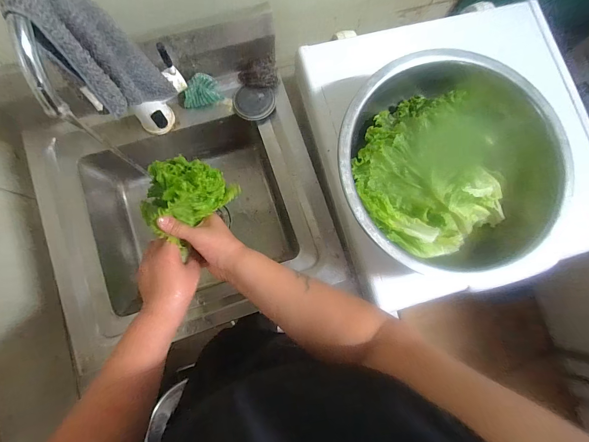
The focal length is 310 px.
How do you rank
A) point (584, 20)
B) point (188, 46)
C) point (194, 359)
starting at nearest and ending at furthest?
point (188, 46)
point (194, 359)
point (584, 20)

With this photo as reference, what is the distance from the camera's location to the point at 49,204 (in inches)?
24.26

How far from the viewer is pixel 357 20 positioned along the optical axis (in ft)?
2.76

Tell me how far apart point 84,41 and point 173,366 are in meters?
0.54

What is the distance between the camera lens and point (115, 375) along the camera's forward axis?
334 millimetres

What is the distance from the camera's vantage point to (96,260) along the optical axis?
1.943ft

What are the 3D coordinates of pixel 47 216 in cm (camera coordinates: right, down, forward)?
(-47.8, -1.0, 60.9)

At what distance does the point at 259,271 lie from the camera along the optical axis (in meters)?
0.41

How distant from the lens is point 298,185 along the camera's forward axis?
2.063 ft

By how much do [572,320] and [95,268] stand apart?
1.58 meters

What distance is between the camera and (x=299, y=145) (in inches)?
25.46

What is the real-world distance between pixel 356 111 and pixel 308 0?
0.42m

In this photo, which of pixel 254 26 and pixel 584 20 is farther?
pixel 584 20

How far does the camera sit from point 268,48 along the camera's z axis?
61.4 centimetres

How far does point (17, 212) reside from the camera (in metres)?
0.74

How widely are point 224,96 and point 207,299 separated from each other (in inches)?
16.50

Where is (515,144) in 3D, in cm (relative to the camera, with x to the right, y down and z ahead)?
(37.8, -13.1, 53.5)

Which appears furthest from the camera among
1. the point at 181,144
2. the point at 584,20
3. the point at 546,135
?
the point at 584,20

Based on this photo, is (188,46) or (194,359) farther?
(194,359)

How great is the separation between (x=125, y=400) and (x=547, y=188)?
667 mm

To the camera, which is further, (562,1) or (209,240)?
(562,1)

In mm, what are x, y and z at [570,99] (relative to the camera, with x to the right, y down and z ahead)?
(559, -245, 634)

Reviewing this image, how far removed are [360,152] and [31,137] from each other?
64.3 centimetres
